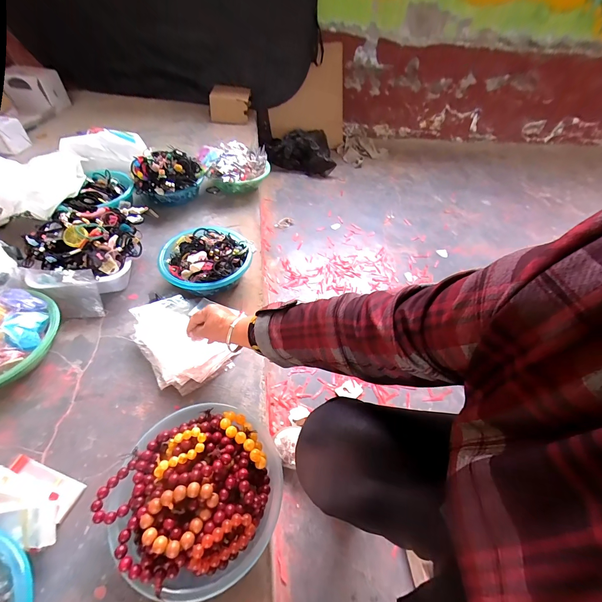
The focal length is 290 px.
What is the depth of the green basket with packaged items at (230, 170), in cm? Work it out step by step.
Opposite edges: (202, 164), (270, 164)
True size ~ 25.0 cm
Apparent size = 270 - 202 = 68 px
Distance from the camera = focal length * true size / apparent size = 290 * 25.0 / 68 = 106.6 cm
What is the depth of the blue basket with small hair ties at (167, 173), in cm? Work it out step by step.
Opposite edges: (130, 173), (204, 173)
True size ~ 23.9 cm
Apparent size = 204 - 130 = 74 px
Distance from the camera = focal length * true size / apparent size = 290 * 23.9 / 74 = 93.7 cm
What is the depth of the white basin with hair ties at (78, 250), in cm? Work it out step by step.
Opposite edges: (24, 245), (142, 245)
True size ~ 29.0 cm
Apparent size = 142 - 24 = 118 px
Distance from the camera = focal length * true size / apparent size = 290 * 29.0 / 118 = 71.3 cm
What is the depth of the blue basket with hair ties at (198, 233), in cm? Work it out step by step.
Opposite edges: (157, 260), (252, 260)
True size ~ 24.6 cm
Apparent size = 252 - 157 = 95 px
Distance from the camera = focal length * true size / apparent size = 290 * 24.6 / 95 = 75.1 cm
